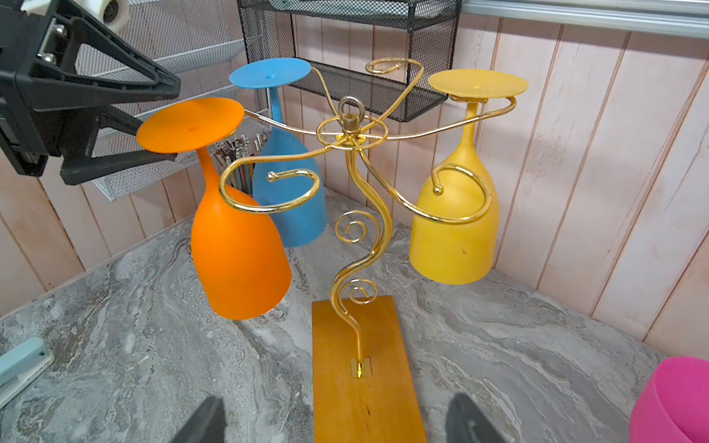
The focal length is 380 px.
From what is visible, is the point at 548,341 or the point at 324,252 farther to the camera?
the point at 324,252

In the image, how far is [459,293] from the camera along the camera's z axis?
596 millimetres

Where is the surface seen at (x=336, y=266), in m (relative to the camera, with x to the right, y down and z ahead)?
(-0.033, 0.069, 0.644)

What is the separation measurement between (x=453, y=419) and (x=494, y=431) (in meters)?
0.015

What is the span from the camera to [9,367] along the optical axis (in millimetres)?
452

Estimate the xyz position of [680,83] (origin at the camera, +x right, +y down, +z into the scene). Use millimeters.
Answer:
(350, -140, 418)

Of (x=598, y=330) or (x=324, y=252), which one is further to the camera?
(x=324, y=252)

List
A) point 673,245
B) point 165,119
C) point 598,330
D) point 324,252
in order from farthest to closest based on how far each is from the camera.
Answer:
point 324,252
point 598,330
point 673,245
point 165,119

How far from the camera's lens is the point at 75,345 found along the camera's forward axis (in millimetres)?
522

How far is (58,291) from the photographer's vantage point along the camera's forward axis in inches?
23.45

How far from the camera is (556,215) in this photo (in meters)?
0.563

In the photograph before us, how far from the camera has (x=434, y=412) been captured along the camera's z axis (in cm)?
45.9

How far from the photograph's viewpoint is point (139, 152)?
0.863 ft

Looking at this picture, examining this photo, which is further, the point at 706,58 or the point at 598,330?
the point at 598,330

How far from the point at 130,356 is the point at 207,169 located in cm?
36.8

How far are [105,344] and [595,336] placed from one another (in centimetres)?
68.4

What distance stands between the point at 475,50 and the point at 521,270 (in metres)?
0.334

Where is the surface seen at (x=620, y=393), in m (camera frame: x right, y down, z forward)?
(0.316, 0.192, 0.478)

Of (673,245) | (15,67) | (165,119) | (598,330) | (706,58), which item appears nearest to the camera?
(15,67)

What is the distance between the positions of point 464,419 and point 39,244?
0.776 metres

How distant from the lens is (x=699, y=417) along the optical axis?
33.6cm

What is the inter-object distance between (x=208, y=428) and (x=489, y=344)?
1.671 ft

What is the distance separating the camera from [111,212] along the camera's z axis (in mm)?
692
